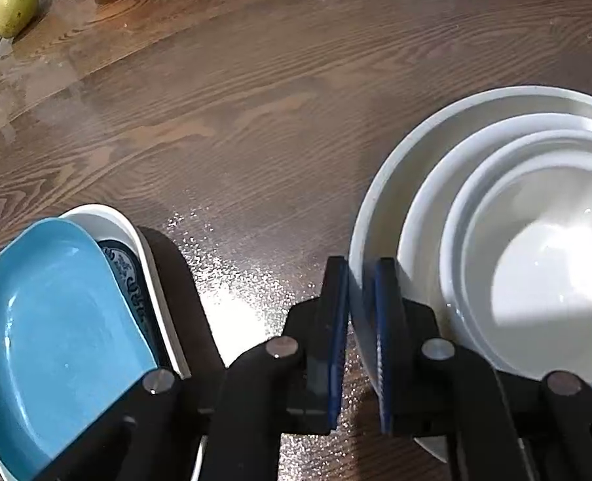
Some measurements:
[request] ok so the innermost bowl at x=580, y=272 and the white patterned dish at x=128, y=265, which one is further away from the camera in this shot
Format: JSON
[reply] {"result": "white patterned dish"}
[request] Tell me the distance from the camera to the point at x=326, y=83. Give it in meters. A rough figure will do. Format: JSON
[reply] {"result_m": 0.21}
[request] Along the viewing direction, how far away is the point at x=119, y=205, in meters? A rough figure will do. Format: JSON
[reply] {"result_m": 0.21}
